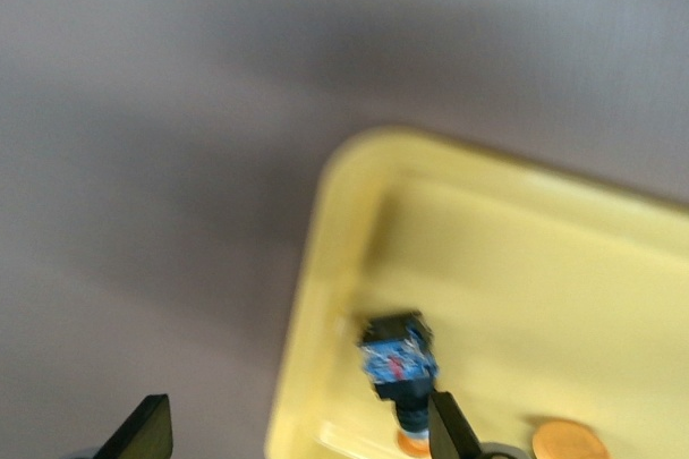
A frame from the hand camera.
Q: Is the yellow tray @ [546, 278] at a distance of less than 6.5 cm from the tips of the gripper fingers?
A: no
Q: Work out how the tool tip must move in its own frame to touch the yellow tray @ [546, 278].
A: right by 12.6 cm, up by 3.2 cm, forward by 6.9 cm
